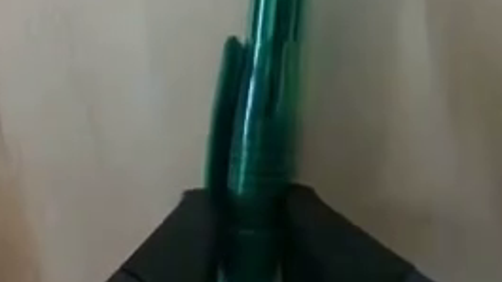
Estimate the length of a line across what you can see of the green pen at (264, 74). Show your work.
Real size: about 1.2 cm
Edges: (220, 70), (297, 78)
Size in the image = sqrt((297 - 220)^2 + (78 - 70)^2) = 77 px
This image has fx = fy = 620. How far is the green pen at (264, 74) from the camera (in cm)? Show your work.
Distance from the camera = focal length * real size / size in the image = 620 * 1.2 / 77 = 9.7 cm
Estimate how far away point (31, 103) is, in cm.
10.6
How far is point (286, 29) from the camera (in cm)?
9.1
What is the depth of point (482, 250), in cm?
9.3
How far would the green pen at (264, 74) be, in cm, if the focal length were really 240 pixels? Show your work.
Distance from the camera = focal length * real size / size in the image = 240 * 1.2 / 77 = 3.7 cm
